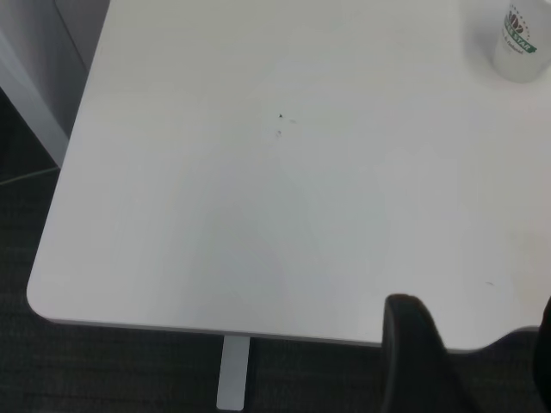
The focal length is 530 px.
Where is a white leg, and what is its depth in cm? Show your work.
Pixel: (232, 380)
Endpoints: (221, 372), (246, 374)
Size in pixels = √((246 - 221)² + (374 - 372)²) = 25 px
Physical size ≈ 5.8 cm
Depth = focal length × physical size / size in pixels = 530 × 5.8 / 25 = 123.0 cm
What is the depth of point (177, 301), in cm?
47.4
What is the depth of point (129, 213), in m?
0.510
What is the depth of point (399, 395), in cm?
8.2
